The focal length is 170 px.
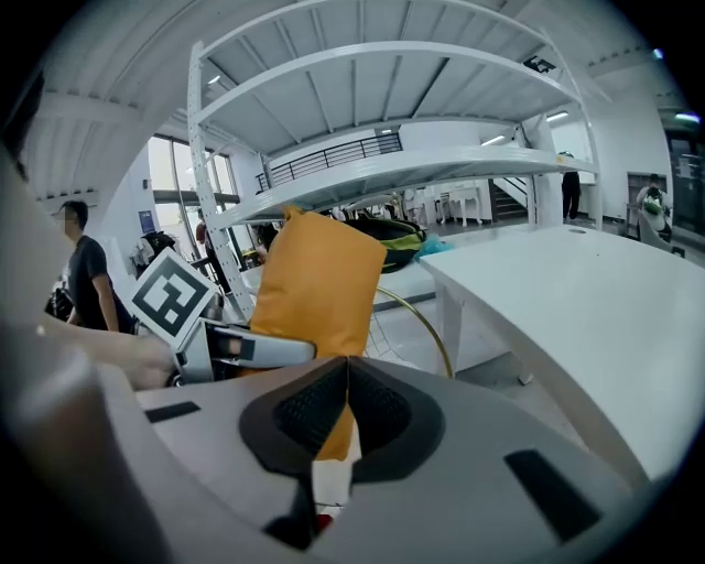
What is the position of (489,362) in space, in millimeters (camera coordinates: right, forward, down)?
(718, 663, 443)

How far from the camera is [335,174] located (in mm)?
400

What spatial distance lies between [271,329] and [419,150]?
0.526 meters

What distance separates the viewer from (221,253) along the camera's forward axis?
1.592ft

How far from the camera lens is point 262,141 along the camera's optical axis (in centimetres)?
68.1

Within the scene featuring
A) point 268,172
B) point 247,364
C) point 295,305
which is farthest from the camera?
point 268,172

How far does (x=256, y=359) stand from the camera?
0.129 meters

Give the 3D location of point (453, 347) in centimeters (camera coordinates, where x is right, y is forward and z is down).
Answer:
(27.4, 38.9, 18.8)

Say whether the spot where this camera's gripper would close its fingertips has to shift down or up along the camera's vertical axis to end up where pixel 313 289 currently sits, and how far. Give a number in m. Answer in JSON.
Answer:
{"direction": "up", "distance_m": 0.041}

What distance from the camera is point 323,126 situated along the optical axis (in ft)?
2.419

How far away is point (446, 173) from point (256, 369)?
1010 mm

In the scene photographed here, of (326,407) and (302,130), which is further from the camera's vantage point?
(302,130)

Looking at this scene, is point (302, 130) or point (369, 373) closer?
point (369, 373)

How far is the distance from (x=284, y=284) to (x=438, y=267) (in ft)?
0.865

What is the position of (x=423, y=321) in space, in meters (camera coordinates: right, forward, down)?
(0.200, 0.435, 0.120)

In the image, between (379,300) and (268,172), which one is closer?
(379,300)

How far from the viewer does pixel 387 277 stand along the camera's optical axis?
603mm

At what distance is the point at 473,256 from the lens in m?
0.294

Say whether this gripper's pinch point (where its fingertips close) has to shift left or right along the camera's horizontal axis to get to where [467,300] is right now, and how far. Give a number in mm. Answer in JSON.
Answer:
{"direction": "right", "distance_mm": 164}

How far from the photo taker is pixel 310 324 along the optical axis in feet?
0.571

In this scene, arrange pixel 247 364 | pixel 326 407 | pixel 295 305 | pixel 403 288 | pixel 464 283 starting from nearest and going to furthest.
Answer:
1. pixel 326 407
2. pixel 247 364
3. pixel 295 305
4. pixel 464 283
5. pixel 403 288

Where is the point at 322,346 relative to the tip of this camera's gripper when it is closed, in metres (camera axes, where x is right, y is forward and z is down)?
(-0.026, 0.067, 0.022)

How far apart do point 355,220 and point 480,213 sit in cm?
341.6

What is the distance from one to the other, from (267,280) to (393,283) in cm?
43.6

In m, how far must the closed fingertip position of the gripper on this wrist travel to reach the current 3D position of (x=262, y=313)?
0.110

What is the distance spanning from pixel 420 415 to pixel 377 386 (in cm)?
3.2

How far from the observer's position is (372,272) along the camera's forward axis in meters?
0.220
